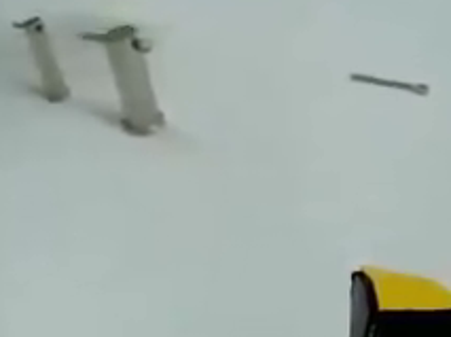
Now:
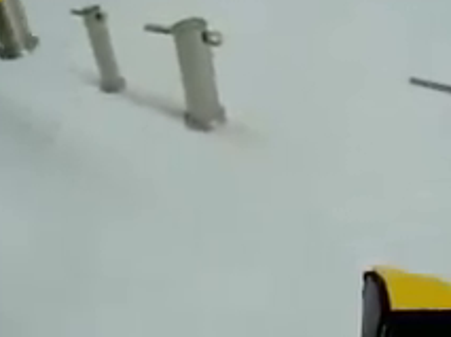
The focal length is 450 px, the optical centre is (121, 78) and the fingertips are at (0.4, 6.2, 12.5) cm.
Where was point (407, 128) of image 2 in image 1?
[350, 126]
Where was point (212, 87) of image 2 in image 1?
[149, 93]
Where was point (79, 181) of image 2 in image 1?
[22, 189]
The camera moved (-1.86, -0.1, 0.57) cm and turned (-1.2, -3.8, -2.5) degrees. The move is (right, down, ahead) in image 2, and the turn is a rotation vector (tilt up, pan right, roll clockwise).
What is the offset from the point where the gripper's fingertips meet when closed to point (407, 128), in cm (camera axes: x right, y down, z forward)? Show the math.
Match in image 1: (350, 126)
Lens distortion: too large to triangulate
Depth ≈ 21.7 cm
Right of the camera ≈ 16.2 cm
Down from the camera ≈ 2.9 cm
From the fingertips = (right, down, depth) - fingertips = (16.2, 2.9, 21.7) - (0.4, 6.2, 12.5) = (15.8, -3.3, 9.2) cm
Between the fingers? no
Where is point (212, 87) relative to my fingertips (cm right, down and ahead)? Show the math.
Match in image 1: (149, 93)
Lens distortion: small
Corrected for the turn = (149, 93) rotated by (1.2, 3.8, 2.5) degrees = (179, 86)
Disparity in x = 179 - 212 = -33 px
Pixels from centre = 179 - 121 = 58 px
Depth = (focal length · move right - pixels from centre · move ahead) / disparity = (450 · (-1.86) - 58 · 0.57) / (-33) = (-837 - 33.06) / (-33) = -870.06 / (-33) = 26.4 cm
Right of the camera = (x - centre x) · depth / focal length = (212 - 121) · 26.4 / 450 = 5.3 cm
Down from the camera = (y - centre y) · depth / focal length = (87 - 78) · 26.4 / 450 = 0.5 cm
From the fingertips = (right, down, depth) - fingertips = (5.3, 0.5, 26.4) - (0.4, 6.2, 12.5) = (4.9, -5.7, 13.9) cm
Between the fingers? no
